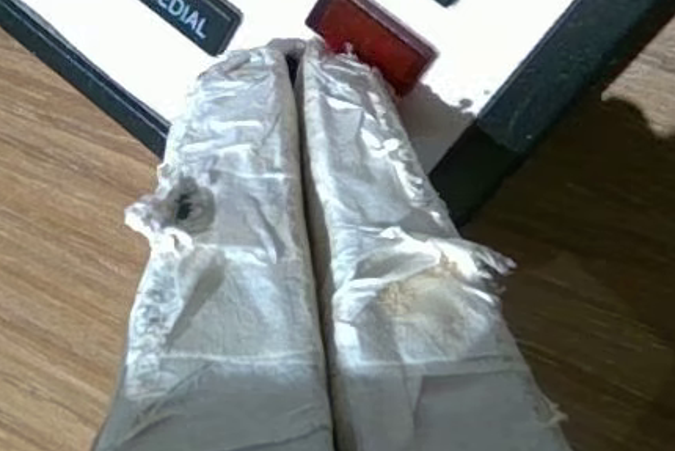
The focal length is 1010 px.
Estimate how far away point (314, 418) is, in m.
0.076
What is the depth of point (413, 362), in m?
0.081
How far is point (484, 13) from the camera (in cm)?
10.6
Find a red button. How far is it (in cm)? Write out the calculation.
Pixel: (357, 30)
Endpoints: (317, 0), (419, 76)
Size in the image = √((419 − 317)² + (76 − 0)²) = 127 px
Physical size ≈ 1.4 cm
Distance = focal length × physical size / size in the image = 1010 × 1.4 / 127 = 11.1 cm
